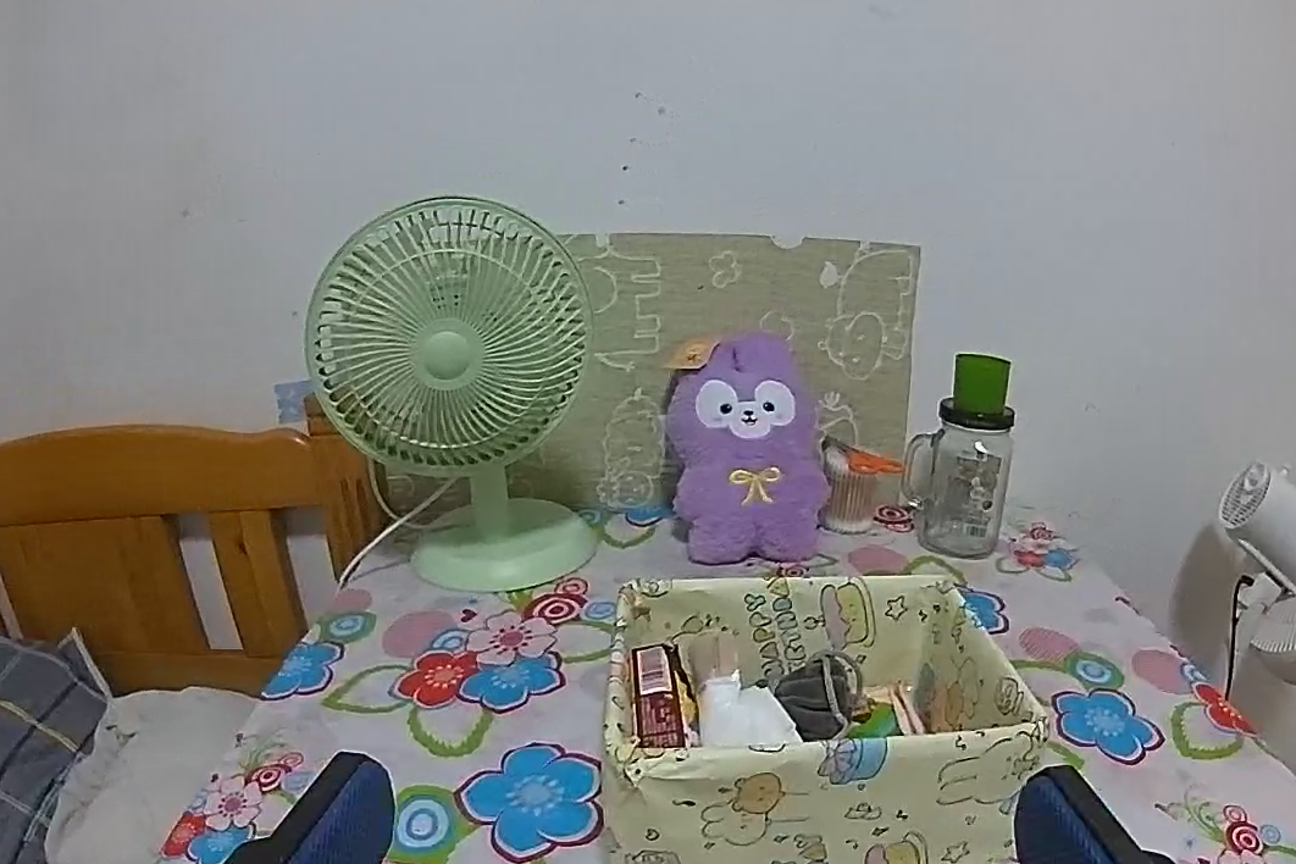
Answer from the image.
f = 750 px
[request] If this photo were flipped top to bottom, would the green desk fan appear to the left or right of the purple plush toy?
[reply] Left
[request] To crop this photo so the purple plush toy stays in but the green desk fan is cut off, which side should I trim from, left or right?
[reply] Left
